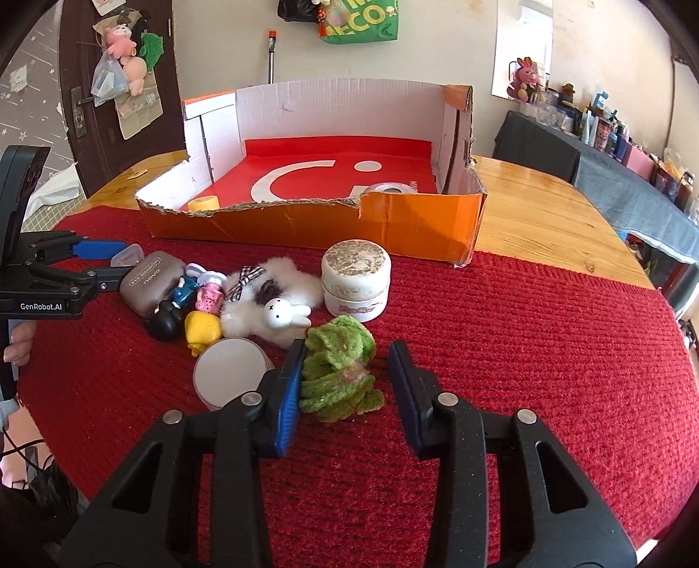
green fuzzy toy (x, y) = (339, 372)
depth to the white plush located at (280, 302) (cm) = 12.3
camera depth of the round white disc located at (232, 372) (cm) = 10.7
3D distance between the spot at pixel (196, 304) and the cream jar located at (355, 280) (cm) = 8.7
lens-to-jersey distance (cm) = No jersey visible.
